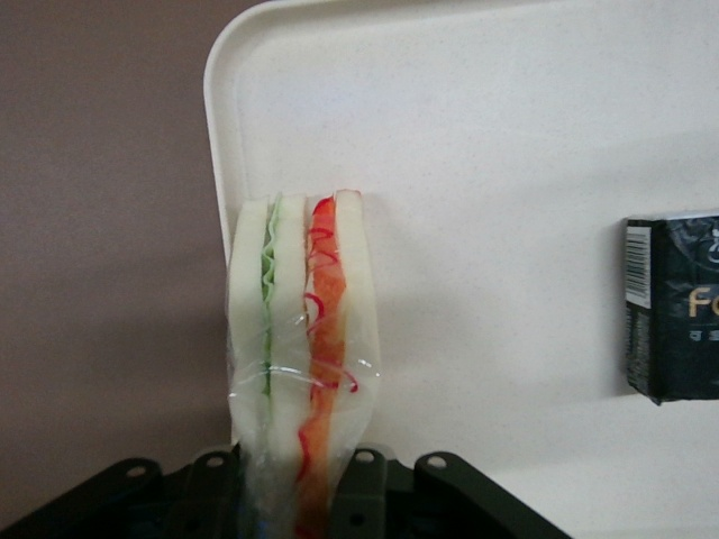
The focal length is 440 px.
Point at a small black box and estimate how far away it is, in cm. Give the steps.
Location: (670, 249)
Endpoints: (671, 215), (671, 400)
Apparent size = 400 − 215 = 185 px
Real size ≈ 7.1 cm
Depth = focal length × real size / apparent size = 440 × 7.1 / 185 = 16.9 cm
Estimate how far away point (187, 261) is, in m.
0.203
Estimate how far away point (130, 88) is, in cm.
19.6
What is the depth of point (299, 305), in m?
0.137
